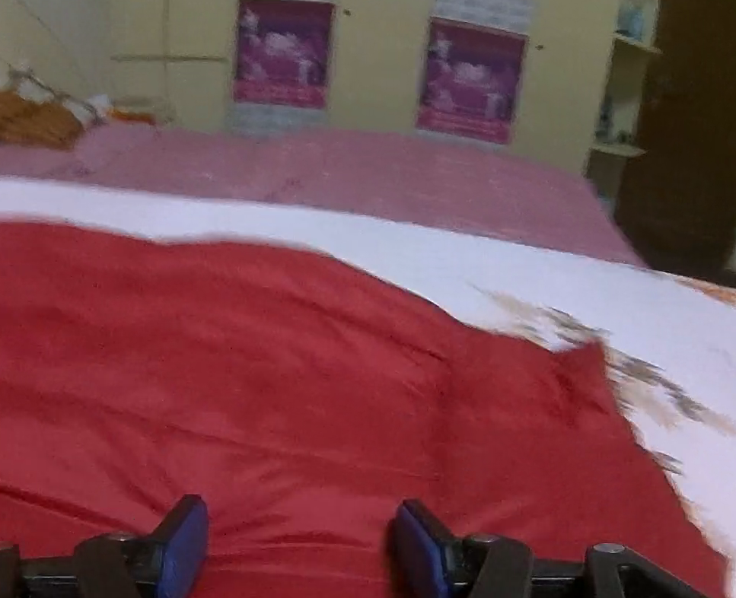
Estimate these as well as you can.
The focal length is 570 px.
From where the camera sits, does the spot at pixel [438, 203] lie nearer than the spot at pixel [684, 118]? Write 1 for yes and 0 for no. 1
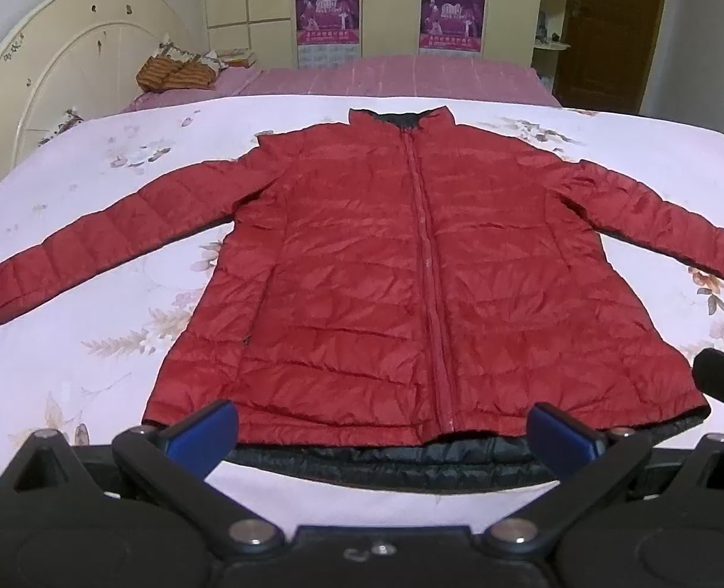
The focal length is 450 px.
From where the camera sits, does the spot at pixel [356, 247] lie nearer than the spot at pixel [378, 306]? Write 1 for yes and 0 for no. 0
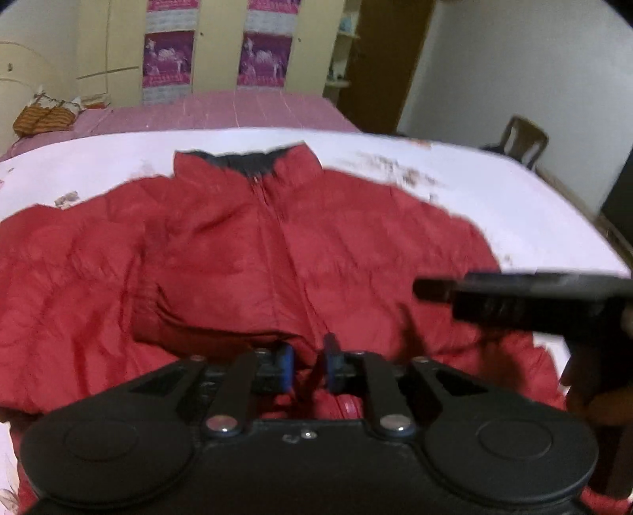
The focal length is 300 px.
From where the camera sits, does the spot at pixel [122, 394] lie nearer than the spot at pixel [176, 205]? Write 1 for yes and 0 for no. 1
